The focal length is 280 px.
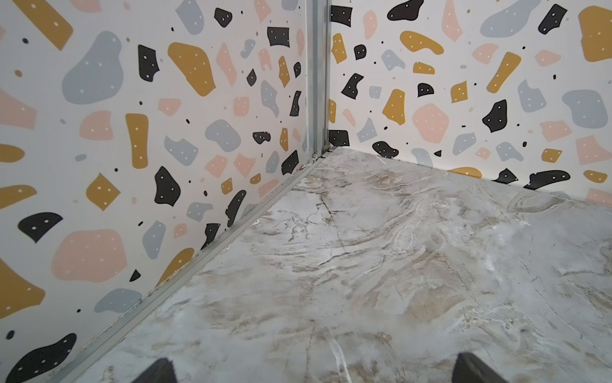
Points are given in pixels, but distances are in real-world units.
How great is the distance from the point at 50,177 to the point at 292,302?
0.220 meters

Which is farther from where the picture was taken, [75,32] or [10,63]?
[75,32]

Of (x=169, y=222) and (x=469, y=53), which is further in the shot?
(x=469, y=53)

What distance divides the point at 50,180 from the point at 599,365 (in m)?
0.445

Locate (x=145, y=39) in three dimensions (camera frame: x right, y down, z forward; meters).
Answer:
(-0.150, -0.131, 0.281)

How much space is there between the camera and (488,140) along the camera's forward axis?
0.446m

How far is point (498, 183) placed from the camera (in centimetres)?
42.0

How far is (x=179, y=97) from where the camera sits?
1.047 feet

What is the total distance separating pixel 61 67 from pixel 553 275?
46.6 centimetres

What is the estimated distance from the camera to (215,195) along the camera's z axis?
0.390 metres

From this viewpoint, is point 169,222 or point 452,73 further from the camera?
point 452,73

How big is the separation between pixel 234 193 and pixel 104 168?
17.4 cm

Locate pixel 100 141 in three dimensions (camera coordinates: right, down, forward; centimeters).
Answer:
(-18.2, -4.0, 26.1)

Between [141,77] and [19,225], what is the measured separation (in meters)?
0.152

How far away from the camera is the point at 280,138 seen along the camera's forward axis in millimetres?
493

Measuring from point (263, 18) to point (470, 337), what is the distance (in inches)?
16.61

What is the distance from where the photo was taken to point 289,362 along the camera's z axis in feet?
0.686

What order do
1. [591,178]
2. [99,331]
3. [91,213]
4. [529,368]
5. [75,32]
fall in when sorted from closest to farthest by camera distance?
[529,368] < [75,32] < [91,213] < [99,331] < [591,178]

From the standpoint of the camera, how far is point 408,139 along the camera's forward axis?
50.7cm

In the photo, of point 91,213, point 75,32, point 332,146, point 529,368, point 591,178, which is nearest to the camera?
point 529,368

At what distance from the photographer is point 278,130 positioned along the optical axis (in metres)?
0.483

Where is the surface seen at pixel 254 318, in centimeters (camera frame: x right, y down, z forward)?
(-4.5, 10.4, 24.2)

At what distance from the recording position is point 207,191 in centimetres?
37.5
